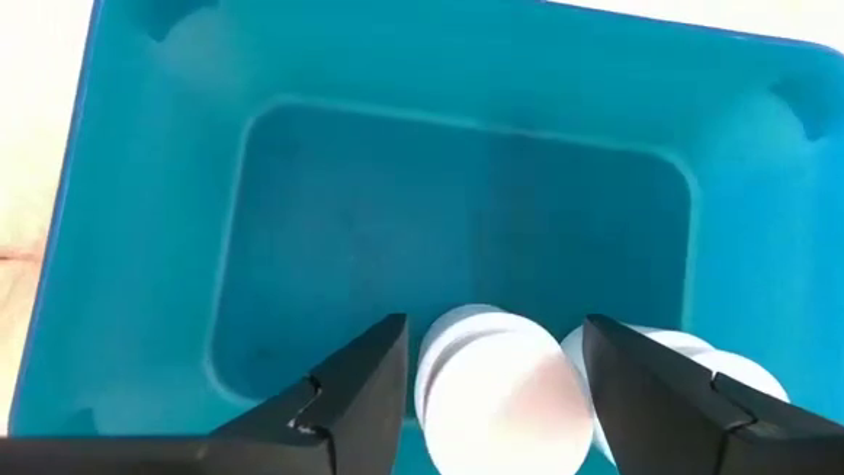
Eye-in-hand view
Prompt: For the fingertips to meet the teal basket at (353, 160), what sideways, vertical and forward/back shift is required (inches)? No need to be exact. Digits only. Positive means right and down and forward.
Response: (-2, -1, 3)

